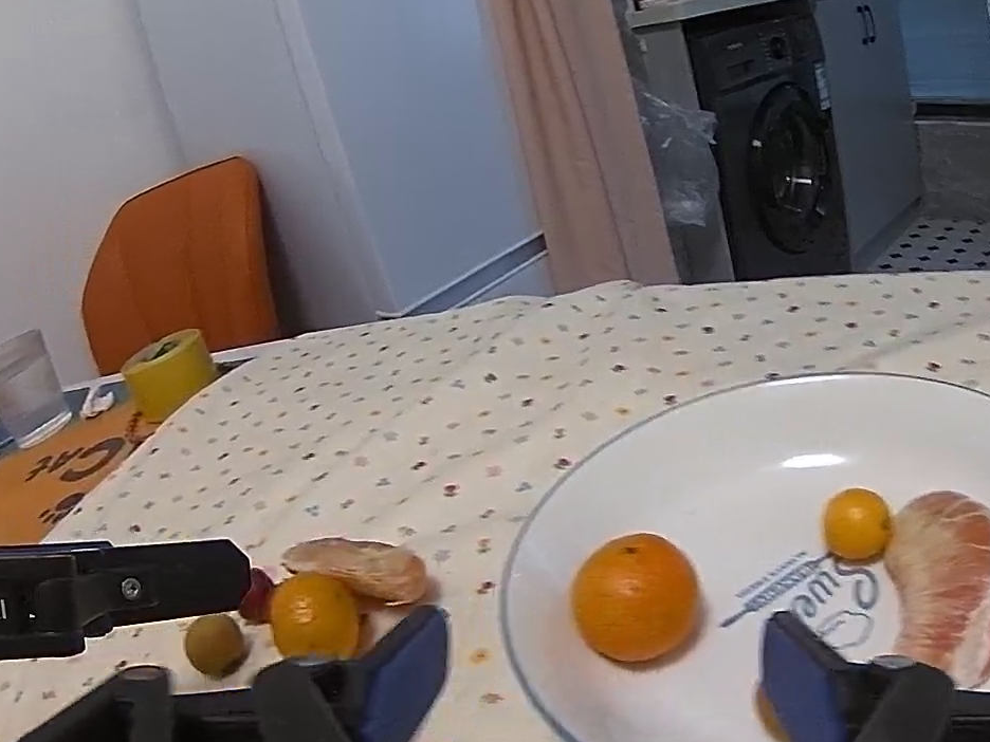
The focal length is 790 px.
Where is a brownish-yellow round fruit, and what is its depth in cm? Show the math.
Position in the image: (634, 588)
Opposite edges: (574, 618), (696, 578)
Size in pixels = √((696 − 574)² + (618 − 578)²) = 128 px
True size ≈ 4.1 cm
Distance from the camera = focal length × true size / size in pixels = 790 × 4.1 / 128 = 25.3 cm
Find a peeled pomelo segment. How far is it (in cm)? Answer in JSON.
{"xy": [951, 559], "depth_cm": 23.8}
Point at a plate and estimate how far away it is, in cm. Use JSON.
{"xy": [734, 474], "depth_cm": 31.9}
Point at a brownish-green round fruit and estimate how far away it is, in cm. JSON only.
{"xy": [217, 650], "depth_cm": 29.9}
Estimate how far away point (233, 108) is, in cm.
108.6
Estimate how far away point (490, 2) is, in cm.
110.8
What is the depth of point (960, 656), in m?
0.21
